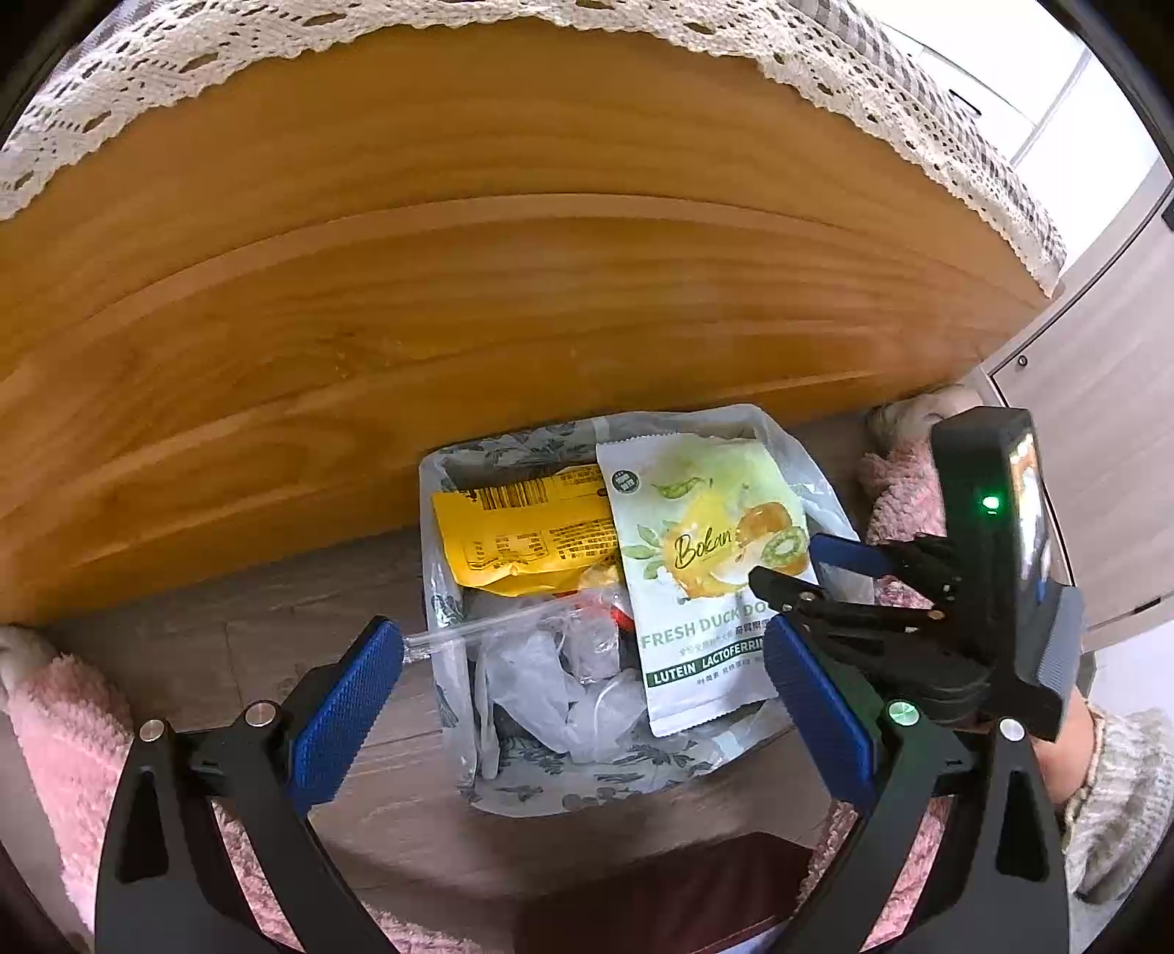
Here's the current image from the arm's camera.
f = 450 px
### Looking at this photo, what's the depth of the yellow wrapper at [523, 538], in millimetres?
approximately 225 mm

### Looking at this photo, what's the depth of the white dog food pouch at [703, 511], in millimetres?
approximately 244 mm

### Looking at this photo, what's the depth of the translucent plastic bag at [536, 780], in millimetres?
approximately 233 mm

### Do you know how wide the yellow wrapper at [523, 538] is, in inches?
approximately 2.2 in

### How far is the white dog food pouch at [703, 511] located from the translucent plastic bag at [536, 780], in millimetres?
approximately 189 mm

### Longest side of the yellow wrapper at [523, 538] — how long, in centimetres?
approximately 8.6 cm

